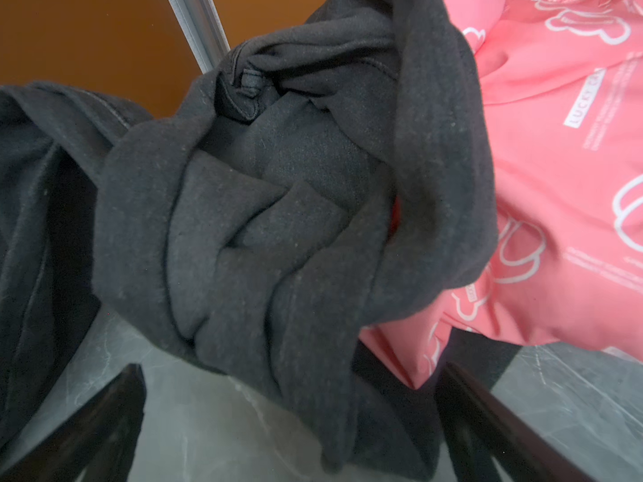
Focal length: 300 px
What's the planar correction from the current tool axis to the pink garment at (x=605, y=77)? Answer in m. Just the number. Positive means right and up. 0.142, 0.077
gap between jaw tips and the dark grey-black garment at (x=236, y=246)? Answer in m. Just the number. 0.044
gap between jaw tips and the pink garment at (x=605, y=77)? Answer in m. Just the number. 0.181
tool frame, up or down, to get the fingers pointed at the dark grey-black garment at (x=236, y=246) up
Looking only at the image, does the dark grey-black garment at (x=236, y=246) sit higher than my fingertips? yes
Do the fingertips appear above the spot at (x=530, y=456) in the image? yes
